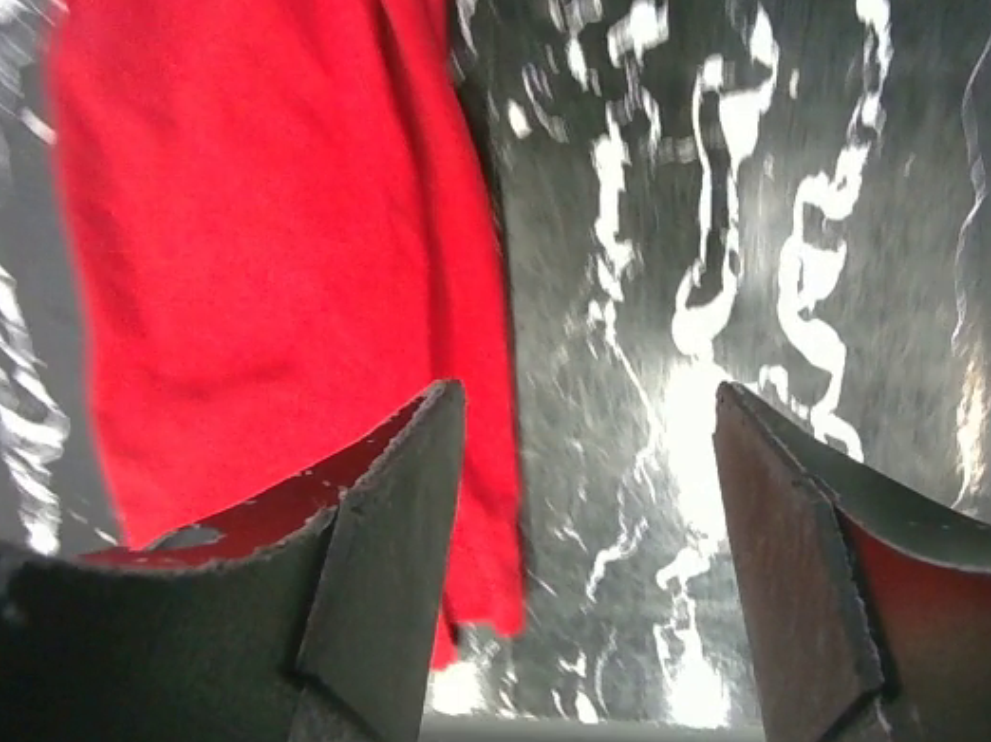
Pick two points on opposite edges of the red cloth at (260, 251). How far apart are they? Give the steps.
Real span ≈ 16.3 cm
Edges: (78, 261), (494, 239)
Apparent span = sqrt((494 - 78)^2 + (261 - 239)^2) = 417 px
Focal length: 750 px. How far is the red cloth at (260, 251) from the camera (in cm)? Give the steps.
Distance = focal length * real span / apparent span = 750 * 16.3 / 417 = 29.3 cm
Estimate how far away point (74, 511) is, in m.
0.321
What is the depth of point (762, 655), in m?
0.110
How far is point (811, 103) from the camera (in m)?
0.260
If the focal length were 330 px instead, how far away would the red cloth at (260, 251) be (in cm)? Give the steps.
Distance = focal length * real span / apparent span = 330 * 16.3 / 417 = 12.9 cm
